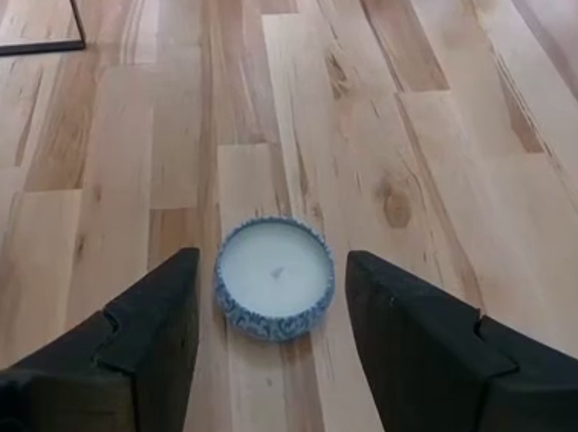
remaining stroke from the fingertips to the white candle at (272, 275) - 131 millimeters
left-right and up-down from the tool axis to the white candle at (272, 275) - right 11 millimeters; down 71 millimeters
